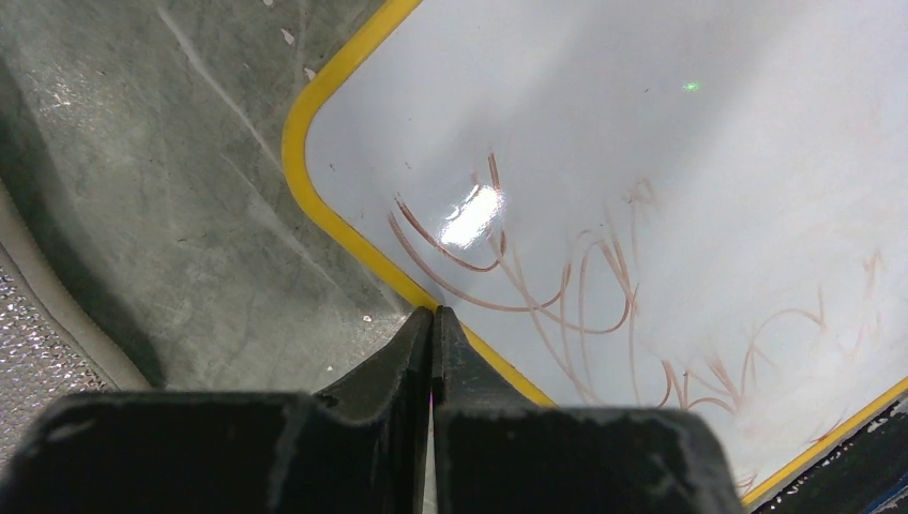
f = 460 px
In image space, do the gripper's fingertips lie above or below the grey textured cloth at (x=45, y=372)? above
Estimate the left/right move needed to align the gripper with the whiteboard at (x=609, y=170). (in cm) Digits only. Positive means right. 5.6
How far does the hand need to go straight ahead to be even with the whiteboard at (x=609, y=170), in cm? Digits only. 3.6
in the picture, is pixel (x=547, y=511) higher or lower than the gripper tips lower
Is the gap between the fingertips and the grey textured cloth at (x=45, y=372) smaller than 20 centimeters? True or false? true
